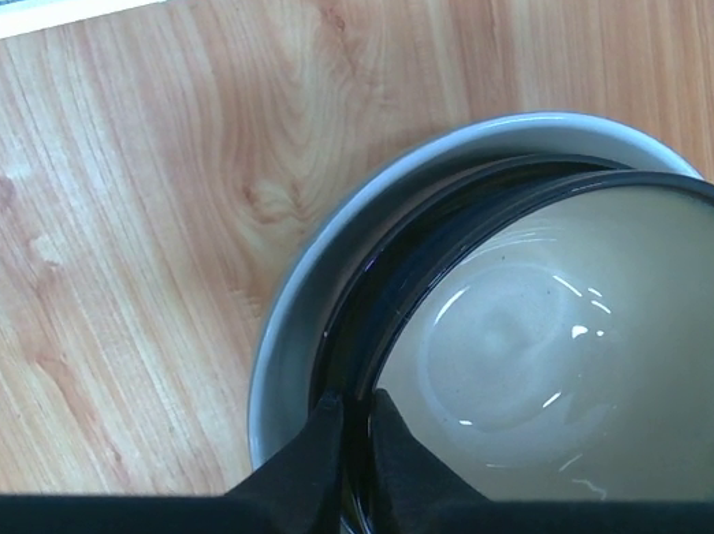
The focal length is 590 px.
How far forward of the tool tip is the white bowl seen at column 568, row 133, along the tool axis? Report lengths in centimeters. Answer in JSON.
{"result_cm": 5.1}
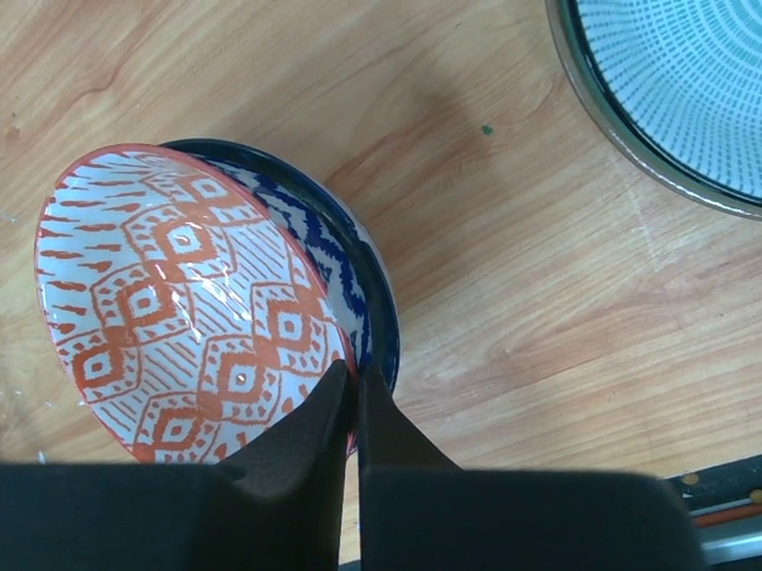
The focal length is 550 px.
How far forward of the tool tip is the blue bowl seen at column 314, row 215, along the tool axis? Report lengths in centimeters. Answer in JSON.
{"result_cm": 2.1}
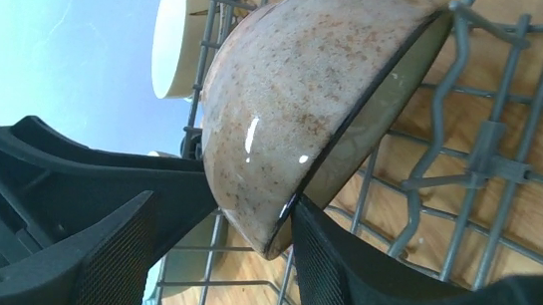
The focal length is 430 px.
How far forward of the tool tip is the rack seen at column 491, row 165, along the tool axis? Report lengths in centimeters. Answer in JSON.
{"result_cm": 2.9}
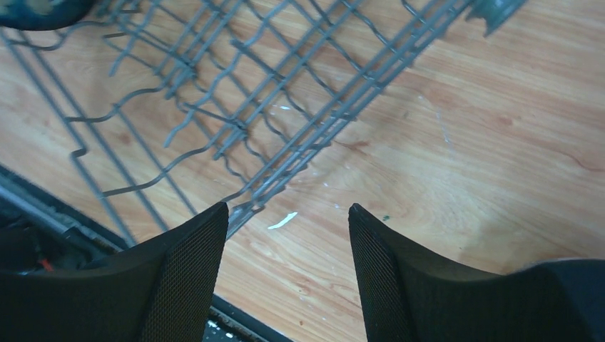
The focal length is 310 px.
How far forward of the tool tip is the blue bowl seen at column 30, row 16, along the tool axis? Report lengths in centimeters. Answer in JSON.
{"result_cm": 20.6}
